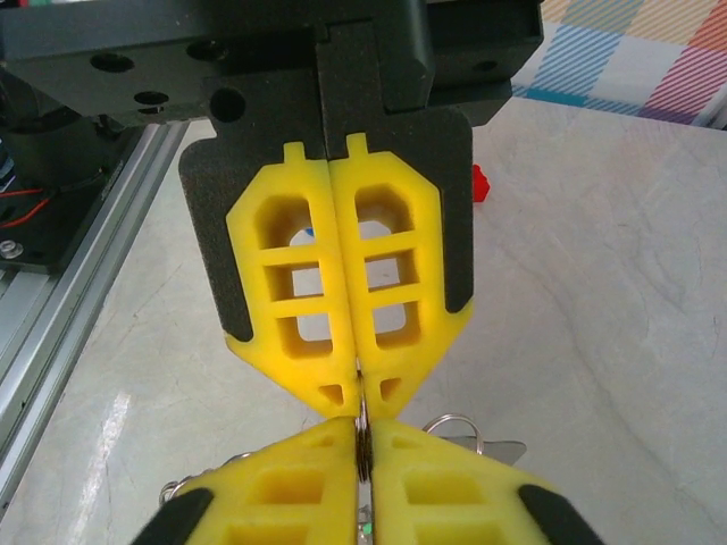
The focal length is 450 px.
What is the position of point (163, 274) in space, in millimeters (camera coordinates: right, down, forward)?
(-145, 0, 331)

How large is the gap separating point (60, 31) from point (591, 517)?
0.332 meters

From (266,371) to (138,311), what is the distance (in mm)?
256

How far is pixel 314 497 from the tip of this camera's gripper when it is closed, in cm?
2.4

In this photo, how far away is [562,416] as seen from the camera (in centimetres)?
30.7

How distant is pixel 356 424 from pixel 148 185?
0.366 meters

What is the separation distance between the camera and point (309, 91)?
78 mm

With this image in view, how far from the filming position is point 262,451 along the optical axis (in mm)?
75

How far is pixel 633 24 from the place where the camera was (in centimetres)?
56.0

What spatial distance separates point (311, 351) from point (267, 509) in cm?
3.8

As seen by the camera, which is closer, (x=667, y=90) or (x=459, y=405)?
(x=459, y=405)

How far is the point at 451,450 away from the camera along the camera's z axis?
0.074 meters

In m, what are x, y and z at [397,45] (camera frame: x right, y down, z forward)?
(0.007, -0.039, 0.075)

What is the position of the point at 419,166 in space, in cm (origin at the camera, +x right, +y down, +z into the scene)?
(1.1, -1.9, 8.1)

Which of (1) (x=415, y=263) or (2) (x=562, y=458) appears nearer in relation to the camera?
(1) (x=415, y=263)

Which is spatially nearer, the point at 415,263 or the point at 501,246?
the point at 415,263

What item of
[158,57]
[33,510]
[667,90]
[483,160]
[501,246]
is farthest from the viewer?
[667,90]

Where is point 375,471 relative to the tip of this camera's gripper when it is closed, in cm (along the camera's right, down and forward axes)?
(0.1, -0.5, -2.4)

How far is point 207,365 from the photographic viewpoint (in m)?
0.293

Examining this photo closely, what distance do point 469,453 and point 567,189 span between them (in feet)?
1.514

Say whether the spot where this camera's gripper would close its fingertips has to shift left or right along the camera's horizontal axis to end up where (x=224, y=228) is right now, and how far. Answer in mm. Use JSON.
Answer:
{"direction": "left", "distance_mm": 26}

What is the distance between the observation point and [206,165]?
78 millimetres

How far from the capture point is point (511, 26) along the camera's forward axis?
0.314 feet

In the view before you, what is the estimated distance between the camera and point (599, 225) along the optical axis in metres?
0.440

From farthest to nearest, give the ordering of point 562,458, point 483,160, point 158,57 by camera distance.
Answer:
point 483,160
point 562,458
point 158,57

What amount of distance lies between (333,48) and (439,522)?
0.074 metres

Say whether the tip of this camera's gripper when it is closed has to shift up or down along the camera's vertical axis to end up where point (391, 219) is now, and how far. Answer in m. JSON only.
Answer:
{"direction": "up", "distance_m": 0.047}
